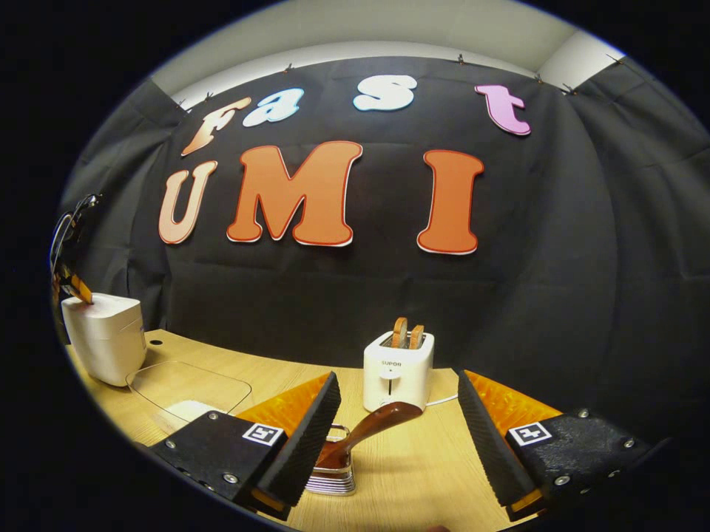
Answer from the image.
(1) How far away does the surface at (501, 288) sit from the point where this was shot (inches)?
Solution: about 22.0 inches
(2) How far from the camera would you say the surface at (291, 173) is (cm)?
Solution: about 58.2 centimeters
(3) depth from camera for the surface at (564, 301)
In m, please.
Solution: about 0.437 meters
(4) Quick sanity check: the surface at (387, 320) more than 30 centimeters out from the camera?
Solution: yep
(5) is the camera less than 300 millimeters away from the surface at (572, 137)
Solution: nope
